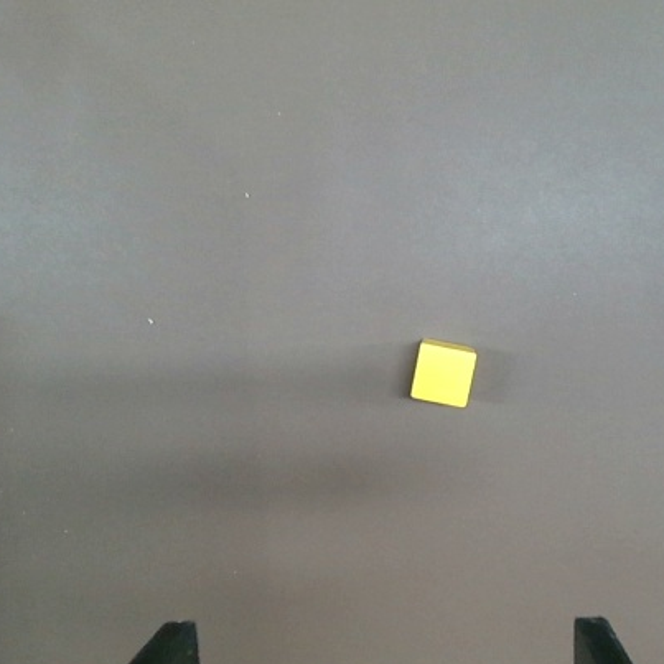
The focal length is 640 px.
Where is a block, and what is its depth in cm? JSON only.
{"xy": [445, 366], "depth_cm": 56.4}
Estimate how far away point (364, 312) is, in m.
0.597
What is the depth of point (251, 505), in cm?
63.5
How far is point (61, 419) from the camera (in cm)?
62.4
